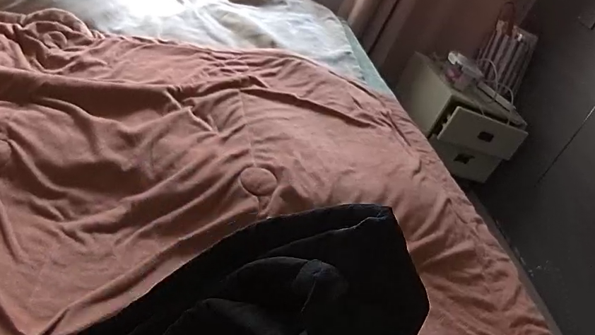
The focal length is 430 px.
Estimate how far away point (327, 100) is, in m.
0.847
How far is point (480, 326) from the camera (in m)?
0.602
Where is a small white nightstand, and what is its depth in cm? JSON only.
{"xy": [471, 129], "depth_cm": 150.0}
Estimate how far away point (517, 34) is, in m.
1.514
